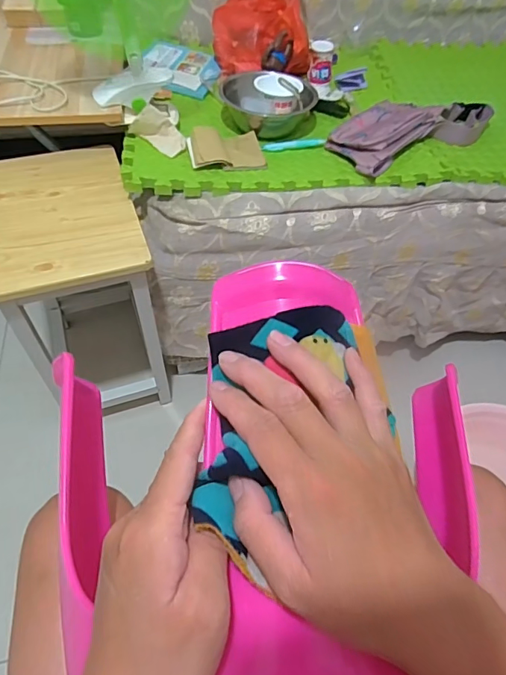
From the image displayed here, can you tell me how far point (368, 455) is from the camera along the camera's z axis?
0.216 meters

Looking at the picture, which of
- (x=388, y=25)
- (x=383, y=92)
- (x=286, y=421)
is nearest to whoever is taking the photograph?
(x=286, y=421)

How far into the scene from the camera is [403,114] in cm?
89.1

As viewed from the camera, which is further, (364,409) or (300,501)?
(364,409)

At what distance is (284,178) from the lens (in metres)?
0.814

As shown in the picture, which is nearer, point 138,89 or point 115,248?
point 115,248

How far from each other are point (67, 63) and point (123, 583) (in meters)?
1.028

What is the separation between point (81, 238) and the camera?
0.724 metres

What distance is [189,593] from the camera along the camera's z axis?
0.189 meters

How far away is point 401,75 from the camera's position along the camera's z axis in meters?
1.114

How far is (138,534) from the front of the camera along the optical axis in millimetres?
198

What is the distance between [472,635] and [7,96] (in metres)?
1.002

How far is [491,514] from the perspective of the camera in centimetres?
44.3

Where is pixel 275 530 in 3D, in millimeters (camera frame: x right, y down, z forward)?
(10, 86, 206)

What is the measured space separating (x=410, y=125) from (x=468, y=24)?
67.3 cm

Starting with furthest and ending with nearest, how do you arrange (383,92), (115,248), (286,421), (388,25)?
(388,25) > (383,92) > (115,248) > (286,421)

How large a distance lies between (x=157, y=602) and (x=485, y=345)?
1.175 meters

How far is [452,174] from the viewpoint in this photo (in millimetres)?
835

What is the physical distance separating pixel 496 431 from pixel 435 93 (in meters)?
0.791

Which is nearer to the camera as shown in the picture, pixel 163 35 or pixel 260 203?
pixel 260 203

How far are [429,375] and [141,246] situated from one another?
792 millimetres

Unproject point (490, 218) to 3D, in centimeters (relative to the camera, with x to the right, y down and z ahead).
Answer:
(44.6, -22.3, 85.7)

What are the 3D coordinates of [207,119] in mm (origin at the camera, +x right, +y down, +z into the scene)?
(-94, -458, 970)
